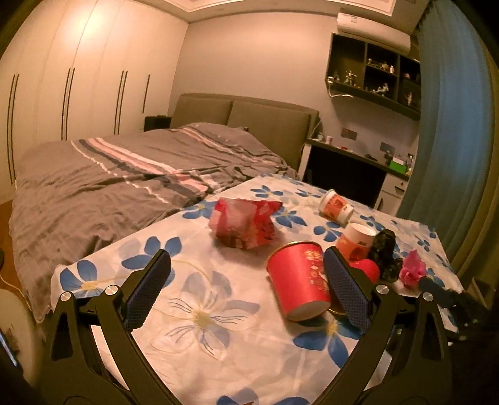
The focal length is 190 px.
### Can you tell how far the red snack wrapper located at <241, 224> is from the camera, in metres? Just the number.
0.293

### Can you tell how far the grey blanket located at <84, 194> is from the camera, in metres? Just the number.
0.508

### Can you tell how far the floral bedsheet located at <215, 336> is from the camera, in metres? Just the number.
0.152

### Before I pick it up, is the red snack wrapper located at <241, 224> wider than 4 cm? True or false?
true

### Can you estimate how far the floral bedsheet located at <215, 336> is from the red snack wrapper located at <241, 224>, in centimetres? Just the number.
17.4

